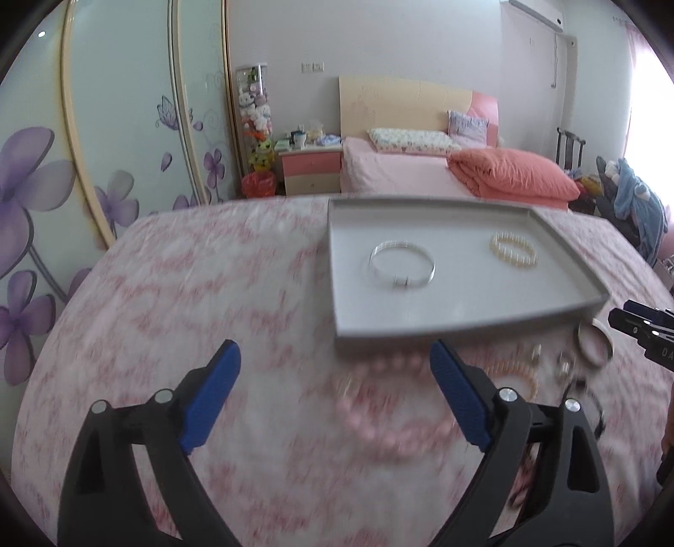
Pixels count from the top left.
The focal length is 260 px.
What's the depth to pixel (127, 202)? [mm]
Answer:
722
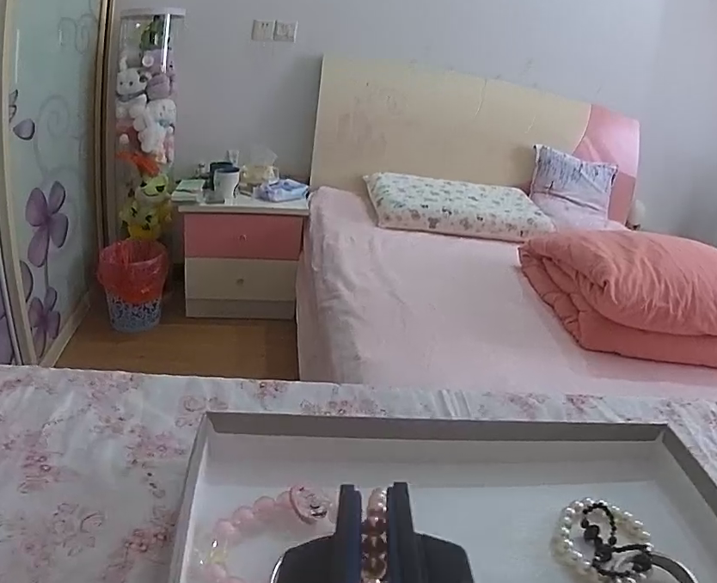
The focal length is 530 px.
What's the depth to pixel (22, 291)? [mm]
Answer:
1336
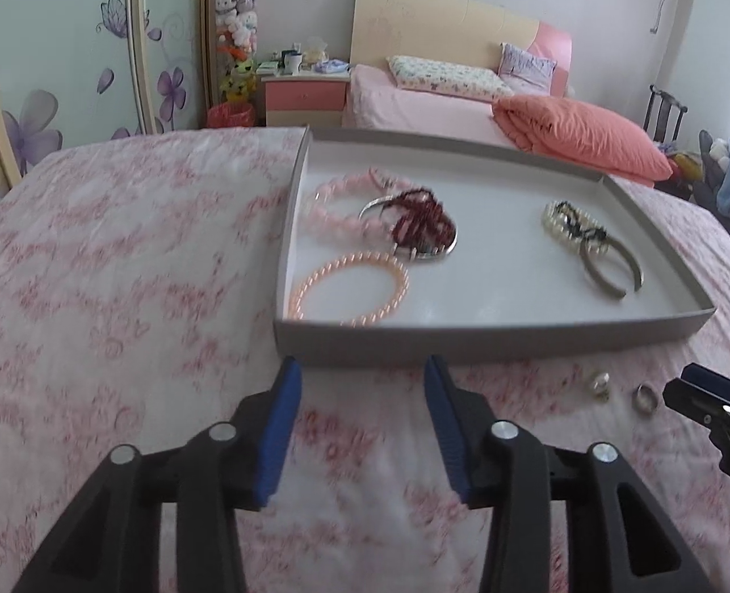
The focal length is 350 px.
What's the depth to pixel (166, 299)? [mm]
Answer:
175
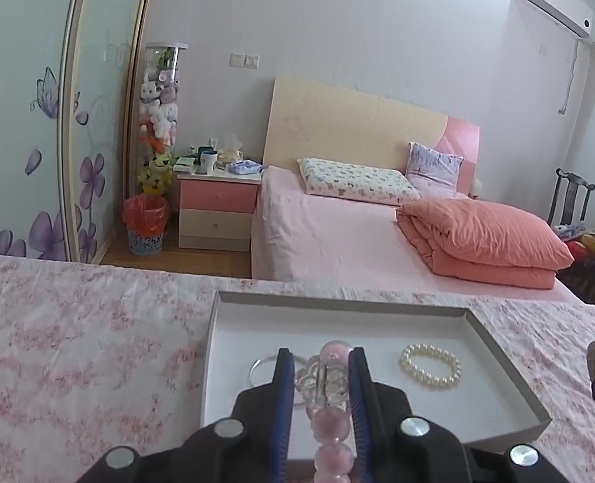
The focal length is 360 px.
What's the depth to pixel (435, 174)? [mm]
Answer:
2217
